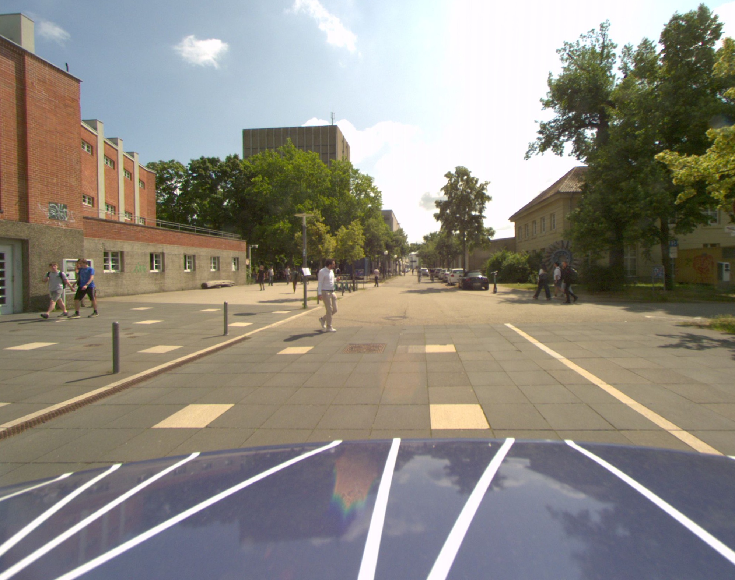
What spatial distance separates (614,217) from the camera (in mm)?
16388

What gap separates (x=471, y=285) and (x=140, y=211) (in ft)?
96.6

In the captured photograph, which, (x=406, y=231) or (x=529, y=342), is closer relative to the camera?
(x=529, y=342)

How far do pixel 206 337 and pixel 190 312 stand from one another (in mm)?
5366

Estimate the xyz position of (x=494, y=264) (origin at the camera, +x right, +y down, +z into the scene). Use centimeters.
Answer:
(1187, -241, 2974)

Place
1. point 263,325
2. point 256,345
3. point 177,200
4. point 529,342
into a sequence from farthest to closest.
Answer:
point 177,200
point 263,325
point 256,345
point 529,342

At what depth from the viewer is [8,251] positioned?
12304mm

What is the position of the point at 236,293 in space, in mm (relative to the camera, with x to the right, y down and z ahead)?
(-8237, 196, 22450)

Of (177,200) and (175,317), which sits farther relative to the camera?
(177,200)

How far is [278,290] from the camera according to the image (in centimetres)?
2607

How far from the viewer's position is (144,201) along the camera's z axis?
32320mm

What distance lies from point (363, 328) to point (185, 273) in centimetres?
1930

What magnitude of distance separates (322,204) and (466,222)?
2466 cm

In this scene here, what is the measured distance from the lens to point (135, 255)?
20.4 meters

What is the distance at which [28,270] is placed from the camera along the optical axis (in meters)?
12.6

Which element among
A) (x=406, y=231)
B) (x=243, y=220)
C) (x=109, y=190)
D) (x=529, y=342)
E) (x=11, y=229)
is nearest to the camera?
(x=529, y=342)

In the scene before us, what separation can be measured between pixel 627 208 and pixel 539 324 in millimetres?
10700

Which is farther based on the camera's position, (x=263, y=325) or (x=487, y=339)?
(x=263, y=325)

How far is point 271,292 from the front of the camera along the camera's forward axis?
2403 centimetres

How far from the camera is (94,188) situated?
23.3 meters

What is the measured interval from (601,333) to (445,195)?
2095 centimetres

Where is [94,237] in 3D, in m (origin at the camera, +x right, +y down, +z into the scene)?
(-13.48, -2.67, 17.98)

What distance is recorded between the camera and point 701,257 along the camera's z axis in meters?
20.9
